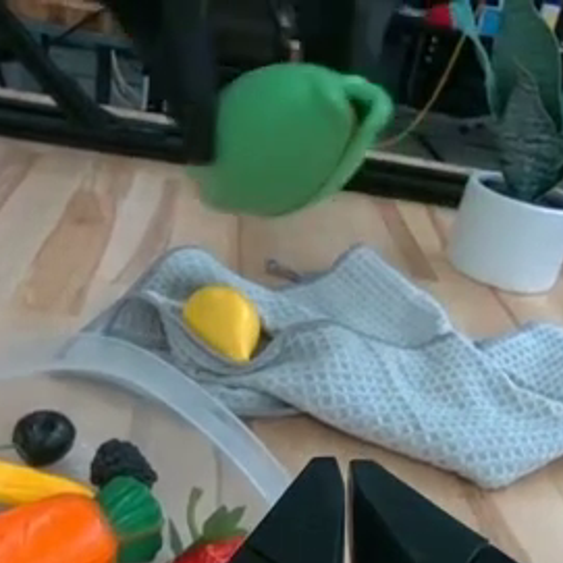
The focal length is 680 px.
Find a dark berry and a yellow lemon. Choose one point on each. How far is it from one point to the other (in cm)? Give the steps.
Dark berry: at (117, 460), depth: about 25.7 cm
Yellow lemon: at (223, 320), depth: about 37.8 cm
Difference in the image plane: about 6.8 cm
Depth difference = 37.8 - 25.7 = 12.1 cm
Straight-line distance = sqrt(difference in the image plane^2 + depth difference^2) = sqrt(6.8^2 + 12.1^2) = 13.9 cm
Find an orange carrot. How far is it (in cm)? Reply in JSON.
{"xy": [30, 561], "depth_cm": 19.4}
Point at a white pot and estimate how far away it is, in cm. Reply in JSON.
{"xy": [514, 235], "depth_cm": 54.9}
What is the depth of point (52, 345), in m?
0.380
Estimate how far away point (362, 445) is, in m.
0.355
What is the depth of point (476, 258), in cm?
57.3
